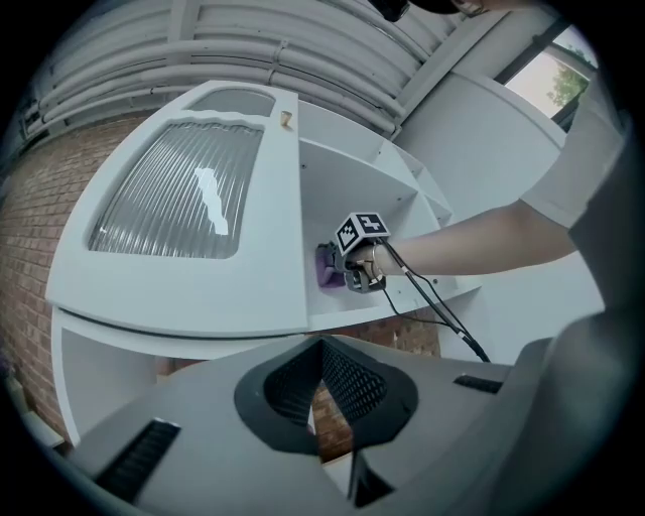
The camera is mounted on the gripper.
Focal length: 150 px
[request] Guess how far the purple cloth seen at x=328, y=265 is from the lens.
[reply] 16.3 in
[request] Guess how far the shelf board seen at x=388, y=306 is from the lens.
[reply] 7.2 in
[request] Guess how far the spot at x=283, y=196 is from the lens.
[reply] 6.3 in
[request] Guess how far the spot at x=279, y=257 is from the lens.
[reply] 5.2 in
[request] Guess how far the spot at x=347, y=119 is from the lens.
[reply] 17.6 in
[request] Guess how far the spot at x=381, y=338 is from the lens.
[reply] 20.7 in
